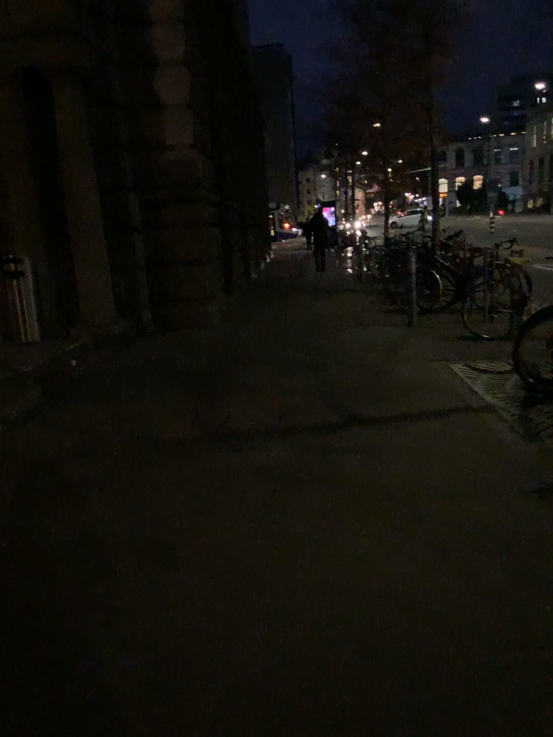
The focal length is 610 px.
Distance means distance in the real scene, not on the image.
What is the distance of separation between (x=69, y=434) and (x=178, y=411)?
0.83m

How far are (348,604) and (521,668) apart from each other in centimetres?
63

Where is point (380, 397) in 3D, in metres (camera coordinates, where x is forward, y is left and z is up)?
(4.90, -0.84, -0.30)

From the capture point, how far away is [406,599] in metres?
2.34

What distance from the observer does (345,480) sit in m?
3.43

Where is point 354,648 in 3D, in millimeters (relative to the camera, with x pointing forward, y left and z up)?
(2090, -271, -984)

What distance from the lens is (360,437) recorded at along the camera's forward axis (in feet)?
13.4

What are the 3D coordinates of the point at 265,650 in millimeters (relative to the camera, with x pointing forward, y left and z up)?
(2090, 35, -994)

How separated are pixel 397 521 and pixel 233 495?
35.2 inches

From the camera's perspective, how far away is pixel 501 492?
10.5 feet

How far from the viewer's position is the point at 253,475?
140 inches

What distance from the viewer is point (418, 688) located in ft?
6.23

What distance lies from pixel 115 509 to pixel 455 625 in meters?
1.80

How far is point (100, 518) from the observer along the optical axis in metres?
3.10

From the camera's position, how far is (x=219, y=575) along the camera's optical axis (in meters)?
2.54

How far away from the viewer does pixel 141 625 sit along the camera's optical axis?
2.26 metres

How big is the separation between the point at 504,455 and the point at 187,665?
239cm
